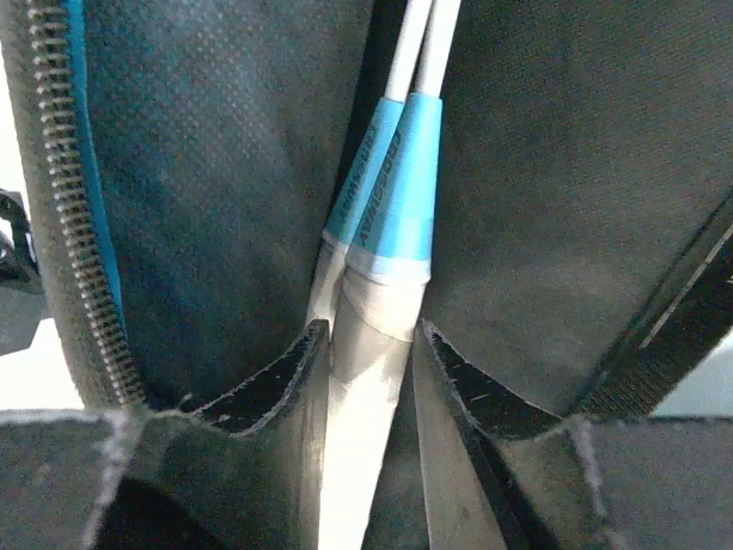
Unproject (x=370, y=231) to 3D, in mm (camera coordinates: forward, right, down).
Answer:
(136, 1, -13)

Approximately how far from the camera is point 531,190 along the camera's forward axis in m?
0.156

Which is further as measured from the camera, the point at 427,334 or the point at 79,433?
the point at 427,334

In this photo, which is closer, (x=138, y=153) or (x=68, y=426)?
(x=68, y=426)

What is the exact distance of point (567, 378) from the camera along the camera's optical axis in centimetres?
18.0

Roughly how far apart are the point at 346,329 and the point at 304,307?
1.6cm

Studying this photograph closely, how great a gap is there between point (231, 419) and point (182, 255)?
52 mm

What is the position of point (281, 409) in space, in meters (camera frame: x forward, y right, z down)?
(0.080, -0.014, 0.023)

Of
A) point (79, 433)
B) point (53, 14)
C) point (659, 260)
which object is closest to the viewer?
point (79, 433)

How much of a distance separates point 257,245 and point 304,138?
3.1 centimetres

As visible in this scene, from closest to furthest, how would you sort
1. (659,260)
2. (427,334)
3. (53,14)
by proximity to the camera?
(53,14), (427,334), (659,260)

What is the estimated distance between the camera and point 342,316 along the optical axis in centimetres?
14.6

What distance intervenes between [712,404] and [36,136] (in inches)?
7.92

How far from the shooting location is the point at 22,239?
0.634 ft

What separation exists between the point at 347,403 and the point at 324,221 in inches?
2.29

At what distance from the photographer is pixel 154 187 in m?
0.101

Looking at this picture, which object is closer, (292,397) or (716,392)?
(292,397)

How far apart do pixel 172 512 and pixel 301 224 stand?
4.12 inches

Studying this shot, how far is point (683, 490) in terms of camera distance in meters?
0.030

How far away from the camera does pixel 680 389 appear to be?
160 millimetres

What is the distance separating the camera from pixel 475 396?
0.085 m

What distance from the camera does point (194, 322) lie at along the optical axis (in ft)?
0.400

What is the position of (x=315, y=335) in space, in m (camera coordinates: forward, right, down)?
(0.126, -0.014, 0.016)
